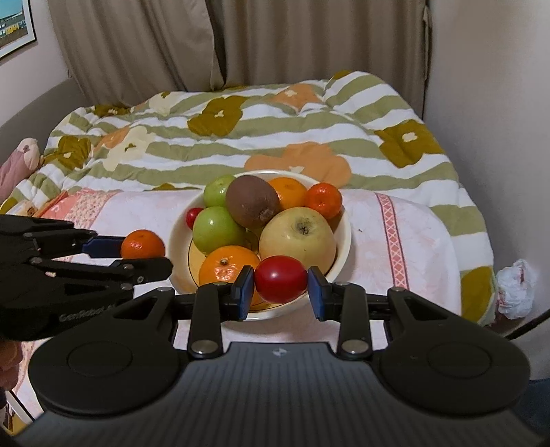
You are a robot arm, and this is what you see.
To get the kiwi to the red cherry tomato at column 279, row 276, which way does it have to go in the frame: down or up?
(A) up
(B) down
(B)

Does the kiwi span more than 24 mm in width?
(A) No
(B) Yes
(B)

The pale yellow apple at column 298, row 233 needs to end up where the red cherry tomato at column 279, row 276 is; how far left/right, up/down and forward/back should it go by the camera's axes?
left by 17 mm, then down by 17 mm, then back by 82 mm

If a person carried the kiwi to the red cherry tomato at column 279, row 276, would they be moving it farther from the camera or closer to the camera?
(A) farther
(B) closer
(B)

